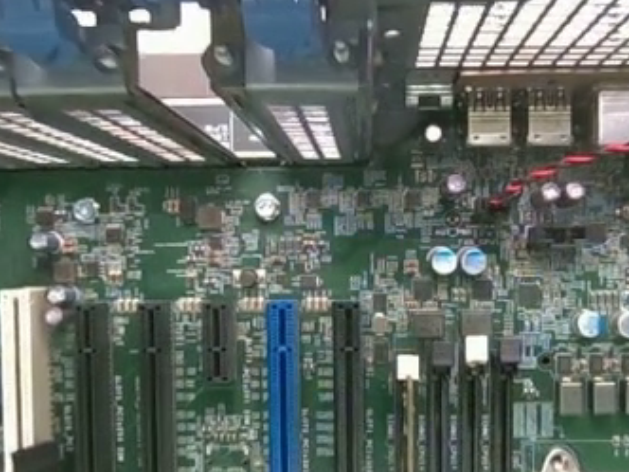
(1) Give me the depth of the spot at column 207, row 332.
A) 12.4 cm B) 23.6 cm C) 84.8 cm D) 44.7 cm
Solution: B) 23.6 cm
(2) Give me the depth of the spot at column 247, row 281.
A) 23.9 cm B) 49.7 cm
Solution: A) 23.9 cm
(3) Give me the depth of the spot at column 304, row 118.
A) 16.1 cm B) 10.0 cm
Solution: A) 16.1 cm
